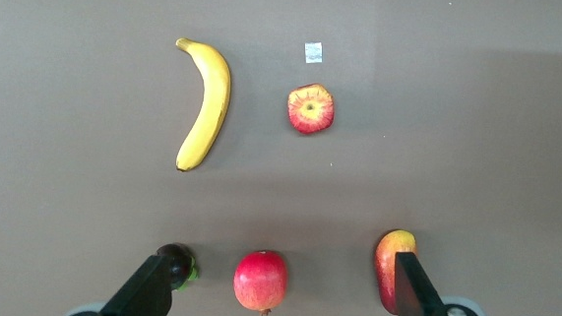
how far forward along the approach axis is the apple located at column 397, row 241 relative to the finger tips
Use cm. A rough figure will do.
Along the gripper's pointing direction, the apple located at column 397, row 241 lies ahead of the fingertips by 36 cm.
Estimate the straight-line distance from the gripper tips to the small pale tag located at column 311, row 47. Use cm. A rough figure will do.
The gap between the jaw tips and the small pale tag located at column 311, row 47 is about 43 cm.
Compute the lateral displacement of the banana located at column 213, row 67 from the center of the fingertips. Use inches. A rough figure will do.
To be in line with the banana located at column 213, row 67, the fingertips should slide 5 in left.
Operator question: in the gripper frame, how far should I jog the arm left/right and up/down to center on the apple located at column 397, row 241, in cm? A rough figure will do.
Aligning the claw with the apple located at column 397, row 241 in the gripper's own frame takes 13 cm right and 14 cm down.
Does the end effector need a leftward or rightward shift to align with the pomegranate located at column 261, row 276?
The lateral correction needed for the pomegranate located at column 261, row 276 is to the left.
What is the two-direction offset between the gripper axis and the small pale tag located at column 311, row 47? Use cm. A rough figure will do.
In the gripper frame, pointing the fingers straight at the small pale tag located at column 311, row 47 calls for a shift of 1 cm right and 13 cm up.
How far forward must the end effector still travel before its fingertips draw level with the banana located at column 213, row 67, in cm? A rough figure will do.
Looking down the gripper's axis, the fingertips are behind the banana located at column 213, row 67 by 38 cm.
